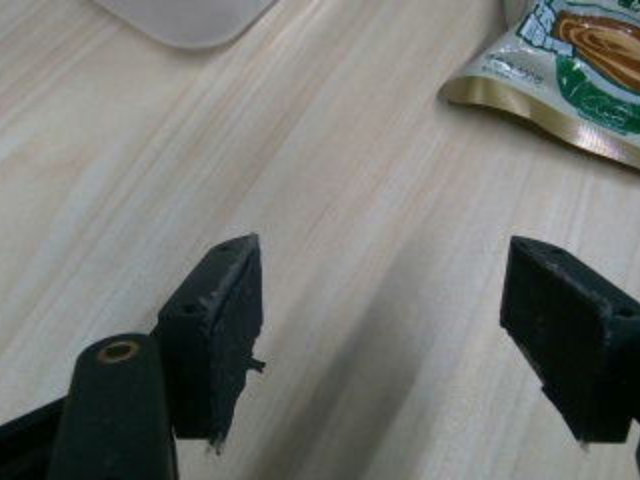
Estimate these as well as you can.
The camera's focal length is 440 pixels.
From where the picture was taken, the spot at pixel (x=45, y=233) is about 13.5 centimetres away.
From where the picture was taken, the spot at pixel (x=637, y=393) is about 6.5 centimetres away.
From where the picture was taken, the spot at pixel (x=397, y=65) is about 16.9 centimetres away.
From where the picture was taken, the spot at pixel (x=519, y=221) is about 15.0 centimetres away.
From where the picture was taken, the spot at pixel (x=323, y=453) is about 12.0 centimetres away.
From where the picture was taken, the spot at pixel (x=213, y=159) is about 14.8 centimetres away.
